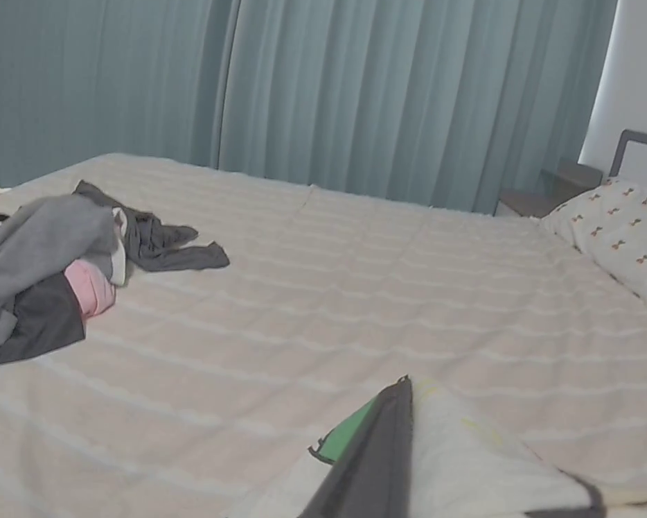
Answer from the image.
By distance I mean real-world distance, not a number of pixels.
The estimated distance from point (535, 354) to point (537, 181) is 52.5 in.
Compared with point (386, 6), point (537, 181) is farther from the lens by 12.2 in.
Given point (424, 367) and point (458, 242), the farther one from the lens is point (458, 242).
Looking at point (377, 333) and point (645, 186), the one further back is point (645, 186).
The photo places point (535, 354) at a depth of 19.9 in.
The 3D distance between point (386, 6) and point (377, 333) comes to 51.1 in.
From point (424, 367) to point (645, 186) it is 45.7 in.
